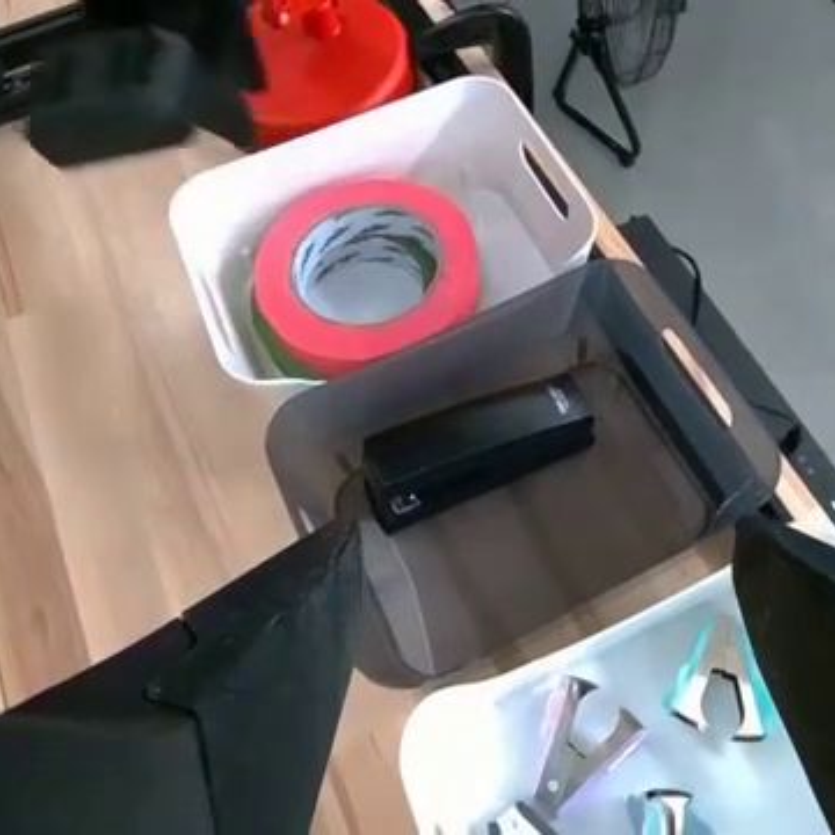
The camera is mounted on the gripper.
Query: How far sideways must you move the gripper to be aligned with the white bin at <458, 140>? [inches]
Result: 1.2 in left.
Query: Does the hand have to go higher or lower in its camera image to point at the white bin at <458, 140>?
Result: Up.
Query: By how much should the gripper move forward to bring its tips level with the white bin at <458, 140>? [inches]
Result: Roughly 15.0 in.
